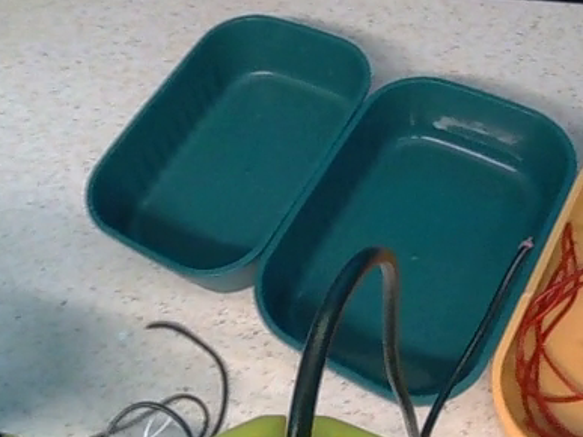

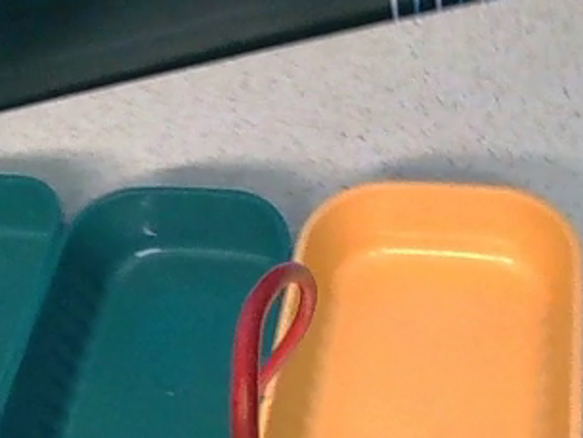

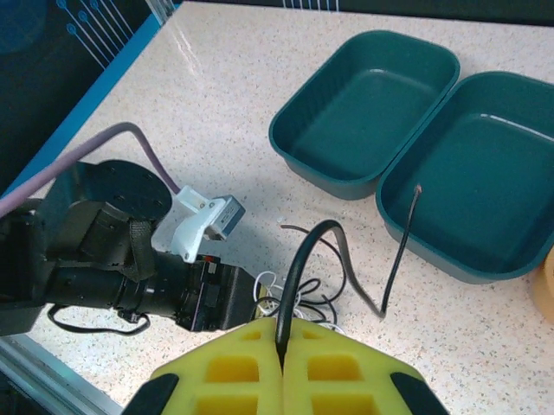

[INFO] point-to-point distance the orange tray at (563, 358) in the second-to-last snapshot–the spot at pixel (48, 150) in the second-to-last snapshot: 44.9 cm
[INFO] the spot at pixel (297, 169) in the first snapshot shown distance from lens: 52.1 cm
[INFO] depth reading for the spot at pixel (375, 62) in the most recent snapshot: 50.9 cm
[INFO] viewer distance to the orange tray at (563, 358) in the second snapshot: 42.1 cm
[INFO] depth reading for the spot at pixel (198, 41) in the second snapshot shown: 65.4 cm
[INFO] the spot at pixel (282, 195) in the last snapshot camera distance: 46.7 cm
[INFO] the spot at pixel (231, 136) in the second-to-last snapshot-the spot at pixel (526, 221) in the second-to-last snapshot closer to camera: the spot at pixel (526, 221) in the second-to-last snapshot
